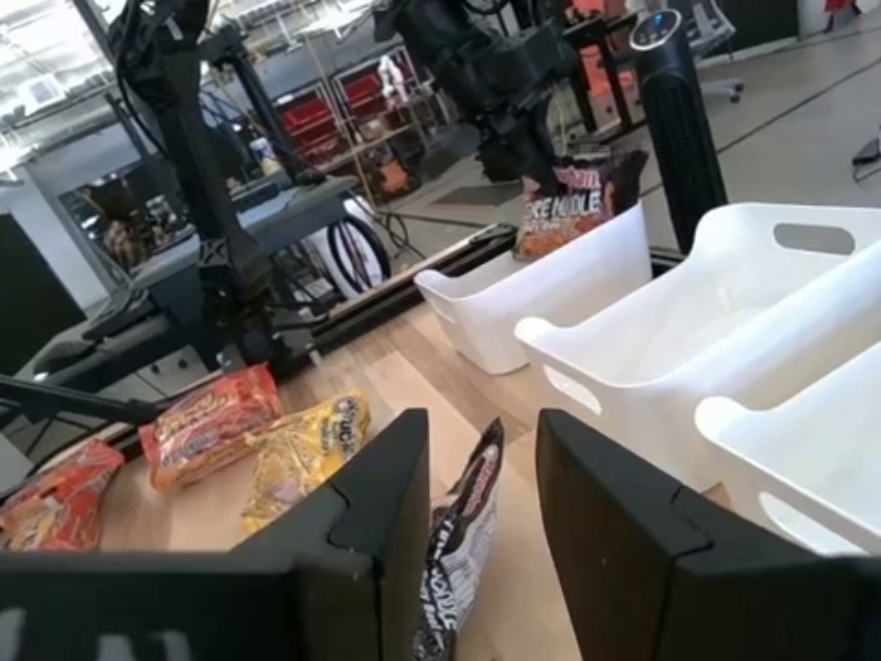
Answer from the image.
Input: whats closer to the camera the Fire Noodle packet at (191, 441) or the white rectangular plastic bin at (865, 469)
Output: white rectangular plastic bin
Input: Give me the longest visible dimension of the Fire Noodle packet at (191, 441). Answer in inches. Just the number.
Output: 5.4
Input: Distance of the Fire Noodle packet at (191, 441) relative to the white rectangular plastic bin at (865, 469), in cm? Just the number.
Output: 52.4
